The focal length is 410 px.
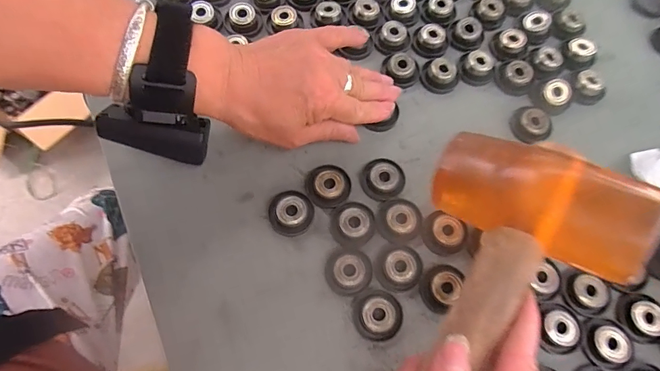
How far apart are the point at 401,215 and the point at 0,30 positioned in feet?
0.810

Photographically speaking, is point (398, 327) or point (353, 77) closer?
point (398, 327)

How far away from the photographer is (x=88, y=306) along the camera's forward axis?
0.436 metres

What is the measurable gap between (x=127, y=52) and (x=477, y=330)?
23.3 cm

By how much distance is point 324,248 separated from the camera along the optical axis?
29.3 centimetres

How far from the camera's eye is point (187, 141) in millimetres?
285

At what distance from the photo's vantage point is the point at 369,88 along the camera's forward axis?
0.311 m

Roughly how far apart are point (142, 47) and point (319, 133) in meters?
0.126

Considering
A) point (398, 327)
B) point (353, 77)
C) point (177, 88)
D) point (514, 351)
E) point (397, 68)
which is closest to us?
point (514, 351)

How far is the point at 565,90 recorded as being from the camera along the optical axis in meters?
0.339

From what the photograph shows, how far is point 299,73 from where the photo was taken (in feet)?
0.868

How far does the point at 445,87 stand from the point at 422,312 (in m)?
0.187

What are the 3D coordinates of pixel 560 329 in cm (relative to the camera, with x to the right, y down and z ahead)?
(15.3, 9.5, 27.2)

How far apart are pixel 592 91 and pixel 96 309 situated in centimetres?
52.8

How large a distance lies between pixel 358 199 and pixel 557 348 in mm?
165

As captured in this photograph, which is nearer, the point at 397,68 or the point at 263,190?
the point at 263,190

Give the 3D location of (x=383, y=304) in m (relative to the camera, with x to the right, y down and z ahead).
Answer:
(0.035, 0.077, 0.268)

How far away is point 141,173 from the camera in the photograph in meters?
0.306

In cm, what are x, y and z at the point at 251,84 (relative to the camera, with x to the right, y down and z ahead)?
(-5.0, -6.4, 26.1)

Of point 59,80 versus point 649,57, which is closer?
point 59,80

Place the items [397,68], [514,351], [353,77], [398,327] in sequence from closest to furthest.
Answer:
[514,351] < [398,327] < [353,77] < [397,68]

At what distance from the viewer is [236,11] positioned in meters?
0.356

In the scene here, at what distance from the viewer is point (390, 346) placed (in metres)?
0.269
